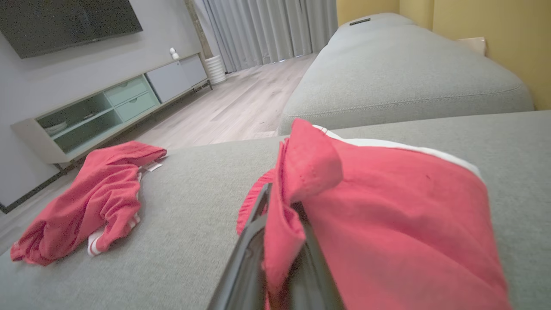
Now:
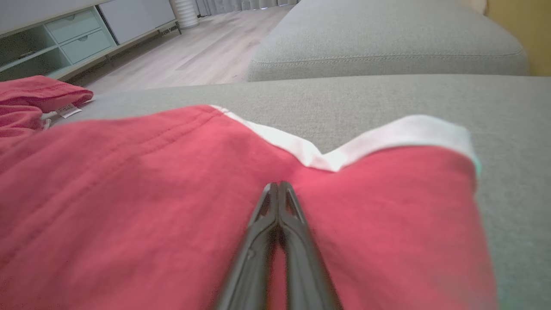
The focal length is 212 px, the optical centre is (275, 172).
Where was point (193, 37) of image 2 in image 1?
[222, 91]
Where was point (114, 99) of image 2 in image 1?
[185, 154]
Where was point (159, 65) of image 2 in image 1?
[196, 117]
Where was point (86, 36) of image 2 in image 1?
[136, 98]
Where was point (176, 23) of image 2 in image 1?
[208, 81]
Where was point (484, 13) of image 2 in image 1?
[485, 54]
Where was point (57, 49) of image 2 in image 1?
[112, 110]
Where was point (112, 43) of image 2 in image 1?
[156, 102]
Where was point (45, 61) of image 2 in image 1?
[102, 121]
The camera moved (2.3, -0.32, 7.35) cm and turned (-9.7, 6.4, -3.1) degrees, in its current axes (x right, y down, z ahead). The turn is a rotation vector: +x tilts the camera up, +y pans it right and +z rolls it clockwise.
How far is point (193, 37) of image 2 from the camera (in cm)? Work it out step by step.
Match in image 1: (222, 91)
Lens distortion: small
With the camera's turn undone = (222, 91) rotated by (9.7, -6.4, 3.1) degrees = (196, 39)
Shift in x = 196 - 193 = 3 px, too small to triangulate
Estimated depth: about 234.5 cm
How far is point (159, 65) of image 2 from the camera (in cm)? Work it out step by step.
Match in image 1: (196, 117)
Lens distortion: small
With the camera's turn undone = (196, 117) rotated by (9.7, -6.4, 3.1) degrees = (166, 67)
Shift in x = 166 - 159 = 7 px, too small to triangulate
Estimated depth: about 174.9 cm
